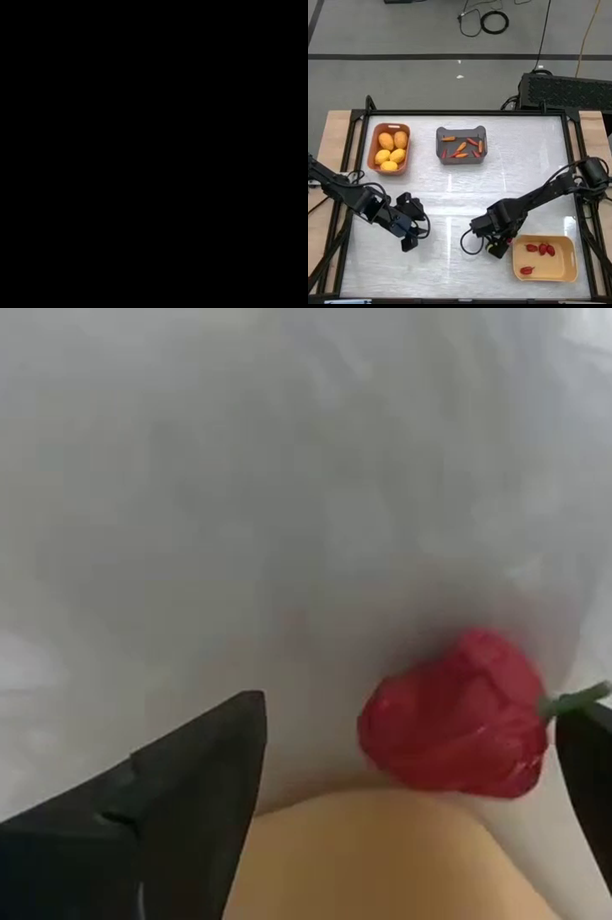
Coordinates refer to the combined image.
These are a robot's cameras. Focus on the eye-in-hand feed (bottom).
The distance separating the dark-red berry located at (463, 722) from the fingertips is 1.1 cm.
